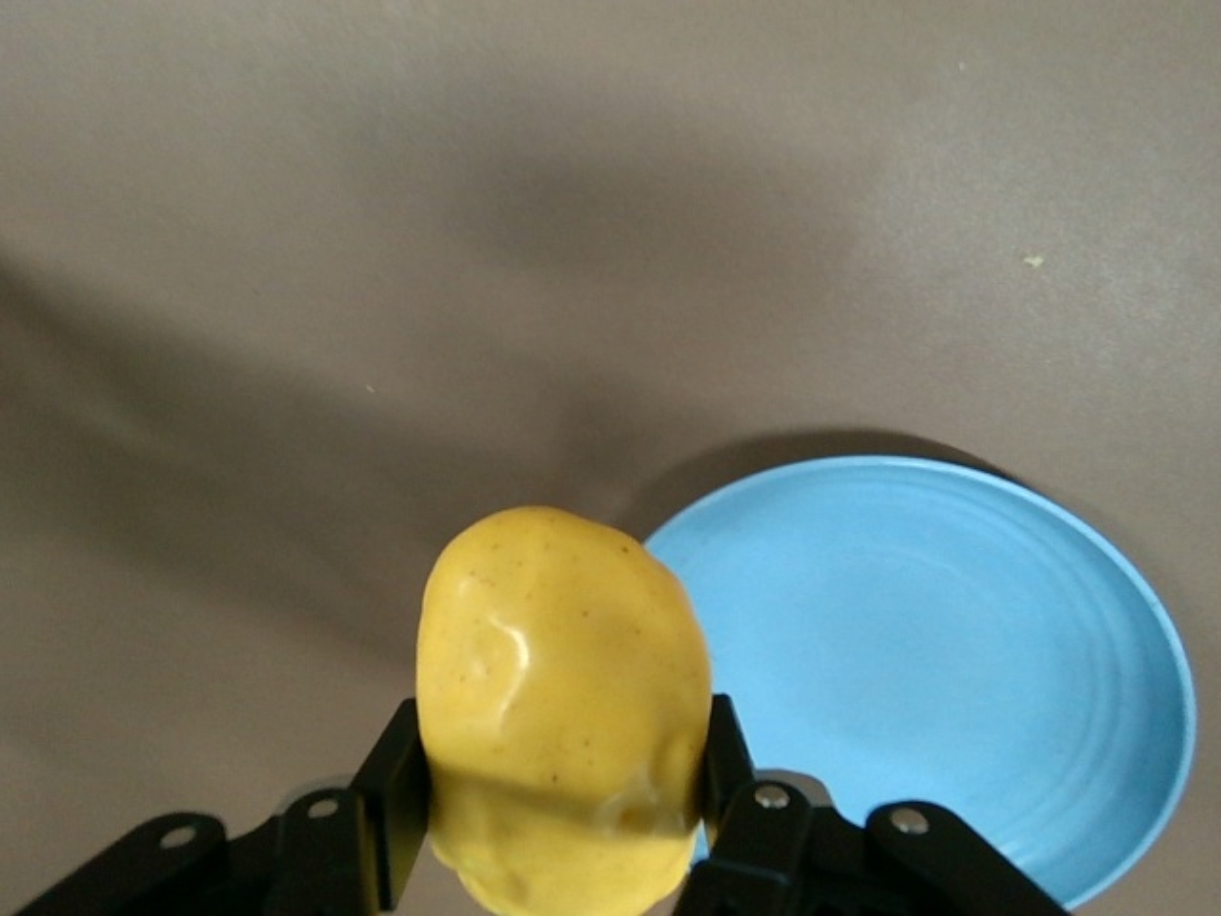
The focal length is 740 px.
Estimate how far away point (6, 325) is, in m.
0.315
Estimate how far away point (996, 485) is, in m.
0.218
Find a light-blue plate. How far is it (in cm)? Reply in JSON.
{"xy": [952, 649], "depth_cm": 25.0}
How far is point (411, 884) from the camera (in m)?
0.358
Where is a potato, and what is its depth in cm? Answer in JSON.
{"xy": [567, 710], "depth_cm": 11.5}
